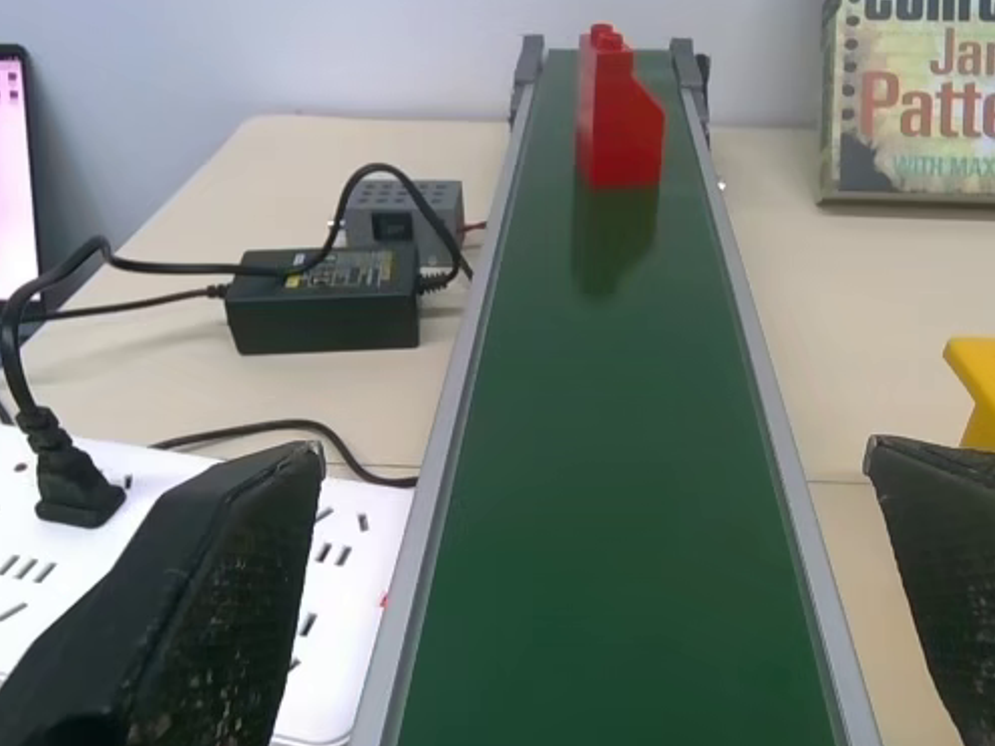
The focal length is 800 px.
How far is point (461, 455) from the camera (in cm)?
21.3
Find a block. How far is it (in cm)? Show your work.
Pixel: (620, 117)
Opposite edges: (621, 37), (621, 185)
Span in the image = 185 - 37 = 148 px
True span ~ 6.2 cm
Depth = focal length * true span / span in the image = 800 * 6.2 / 148 = 33.5 cm
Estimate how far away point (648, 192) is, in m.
0.356
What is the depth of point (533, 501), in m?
0.199
